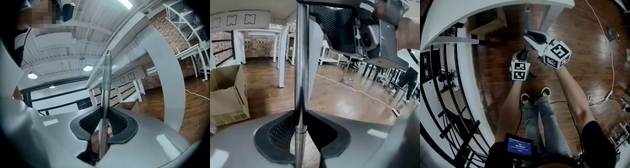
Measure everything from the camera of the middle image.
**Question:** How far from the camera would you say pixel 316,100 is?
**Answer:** Depth: 77.3 centimeters.

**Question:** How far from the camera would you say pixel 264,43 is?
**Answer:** Depth: 132.3 centimeters.

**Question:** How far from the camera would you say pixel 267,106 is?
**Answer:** Depth: 51.9 centimeters.

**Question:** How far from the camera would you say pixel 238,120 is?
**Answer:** Depth: 29.7 centimeters.

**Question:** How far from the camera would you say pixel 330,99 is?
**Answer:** Depth: 85.1 centimeters.

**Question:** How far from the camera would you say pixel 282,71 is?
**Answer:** Depth: 69.1 centimeters.

